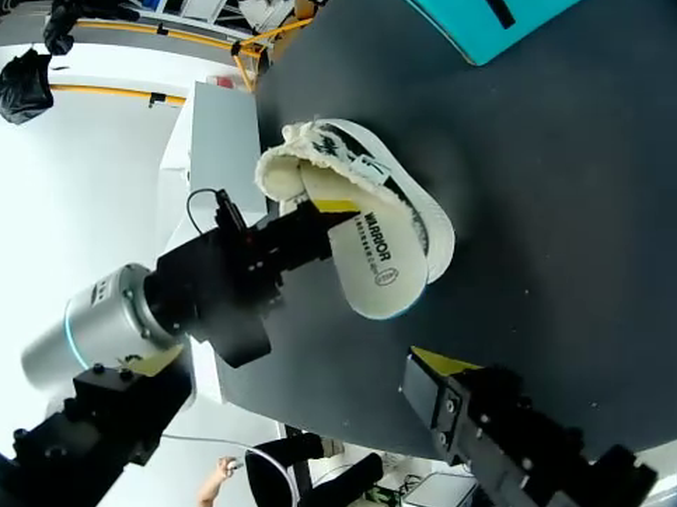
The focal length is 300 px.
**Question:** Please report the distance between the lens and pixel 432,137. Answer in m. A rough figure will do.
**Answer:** 0.27 m

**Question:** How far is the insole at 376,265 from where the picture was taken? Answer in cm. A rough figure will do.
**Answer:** 22 cm

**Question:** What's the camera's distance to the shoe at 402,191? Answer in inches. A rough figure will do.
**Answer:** 9 in

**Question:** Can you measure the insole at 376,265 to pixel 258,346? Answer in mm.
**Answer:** 103 mm

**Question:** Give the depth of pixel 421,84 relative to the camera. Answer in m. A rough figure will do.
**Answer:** 0.27 m

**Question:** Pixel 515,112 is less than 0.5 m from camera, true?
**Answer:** yes

